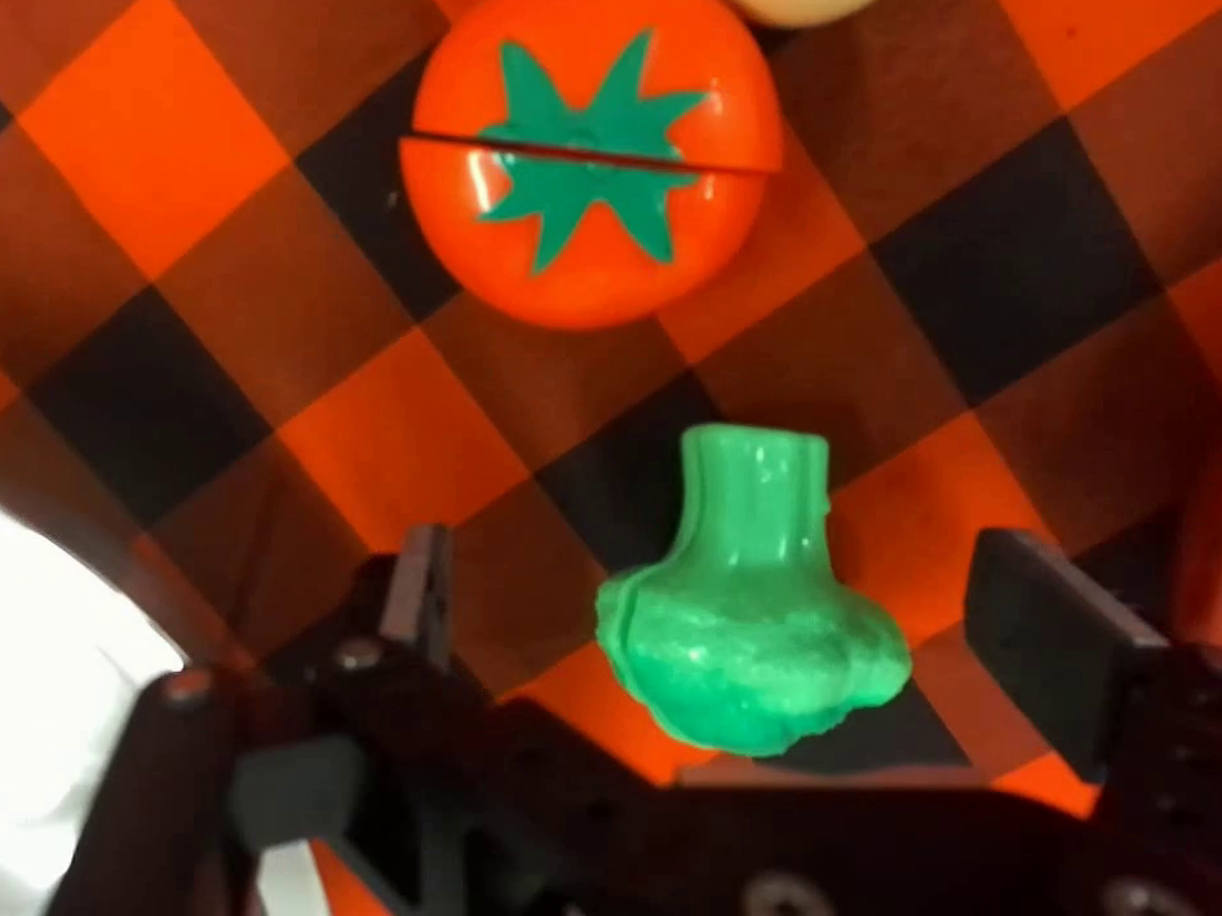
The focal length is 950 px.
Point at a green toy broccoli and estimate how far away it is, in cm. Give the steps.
Location: (758, 631)
Edge pixels: (681, 464), (792, 744)
Span in pixels = sqrt((792 - 681)^2 + (744 - 464)^2) = 301 px
Real span ≈ 5.3 cm
Distance from the camera = focal length * real span / span in pixels = 950 * 5.3 / 301 = 16.7 cm
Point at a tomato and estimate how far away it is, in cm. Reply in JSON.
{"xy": [590, 155], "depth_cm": 13.7}
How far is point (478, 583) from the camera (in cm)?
20.8
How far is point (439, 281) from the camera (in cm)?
18.9
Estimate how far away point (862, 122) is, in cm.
17.4
